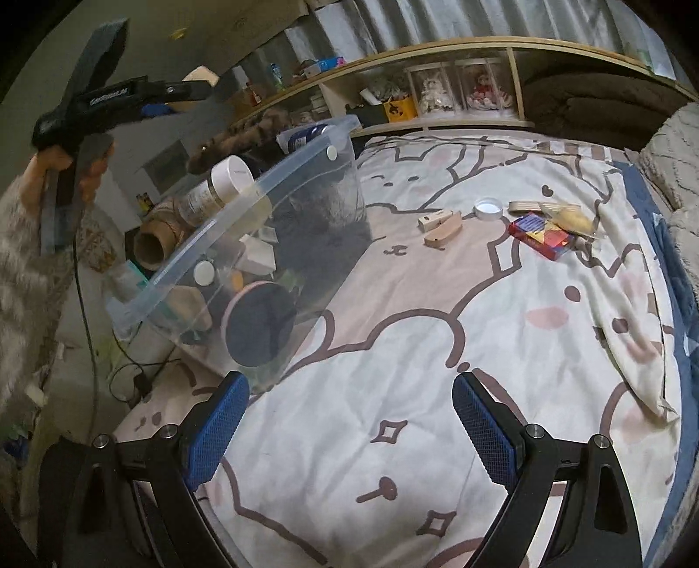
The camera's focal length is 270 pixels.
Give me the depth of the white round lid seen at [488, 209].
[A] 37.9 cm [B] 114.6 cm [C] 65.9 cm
A
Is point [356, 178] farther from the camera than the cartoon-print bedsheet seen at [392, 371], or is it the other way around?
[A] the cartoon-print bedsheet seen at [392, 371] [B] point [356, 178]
B
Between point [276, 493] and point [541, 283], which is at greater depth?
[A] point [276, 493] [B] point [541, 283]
B
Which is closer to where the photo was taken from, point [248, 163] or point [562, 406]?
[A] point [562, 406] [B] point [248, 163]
A
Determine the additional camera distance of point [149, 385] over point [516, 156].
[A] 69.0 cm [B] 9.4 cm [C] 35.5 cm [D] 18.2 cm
D
